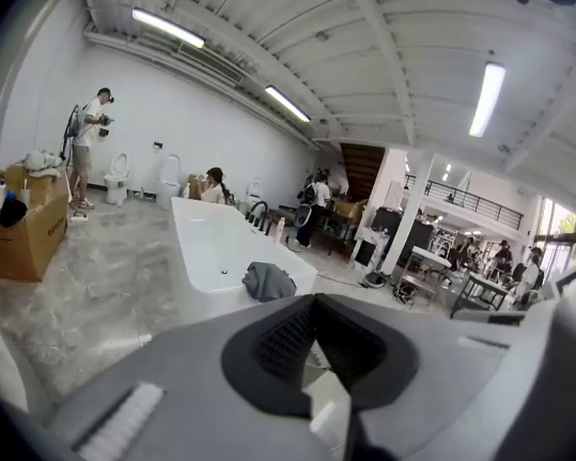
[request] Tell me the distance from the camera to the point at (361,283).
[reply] 7.3 feet
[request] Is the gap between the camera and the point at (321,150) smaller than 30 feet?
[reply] Yes
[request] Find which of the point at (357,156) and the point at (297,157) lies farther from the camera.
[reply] The point at (297,157)
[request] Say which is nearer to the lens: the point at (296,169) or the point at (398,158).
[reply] The point at (398,158)
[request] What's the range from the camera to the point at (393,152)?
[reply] 9.9 feet
